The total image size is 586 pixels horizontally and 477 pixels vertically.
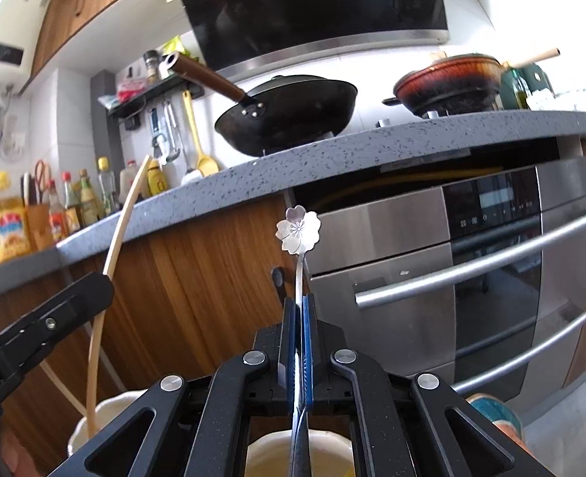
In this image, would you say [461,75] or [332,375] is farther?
[461,75]

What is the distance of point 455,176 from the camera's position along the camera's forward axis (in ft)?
1.227

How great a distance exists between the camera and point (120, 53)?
2.384 feet

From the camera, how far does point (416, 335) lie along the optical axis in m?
0.348

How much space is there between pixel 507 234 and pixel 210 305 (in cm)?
45.7

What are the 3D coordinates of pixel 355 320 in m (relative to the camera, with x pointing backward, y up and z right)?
(-0.351, -0.114, 0.087)

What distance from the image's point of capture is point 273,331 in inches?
3.85

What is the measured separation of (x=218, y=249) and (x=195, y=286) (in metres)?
0.069

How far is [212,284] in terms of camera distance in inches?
14.28

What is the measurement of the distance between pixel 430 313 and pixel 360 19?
0.905m

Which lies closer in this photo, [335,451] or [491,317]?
[335,451]

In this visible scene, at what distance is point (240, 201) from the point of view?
308mm

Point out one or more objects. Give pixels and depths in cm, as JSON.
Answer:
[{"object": "chopstick", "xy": [112, 263], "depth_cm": 11.8}, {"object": "flower-ended utensil", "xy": [299, 230], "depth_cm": 15.3}]

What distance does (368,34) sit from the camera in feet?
2.272

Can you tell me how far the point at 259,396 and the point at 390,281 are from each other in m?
0.301

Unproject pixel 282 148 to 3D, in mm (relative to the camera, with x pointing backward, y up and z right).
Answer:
(-560, 195, -24)

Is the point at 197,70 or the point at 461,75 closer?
the point at 197,70

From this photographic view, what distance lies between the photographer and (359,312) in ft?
1.140
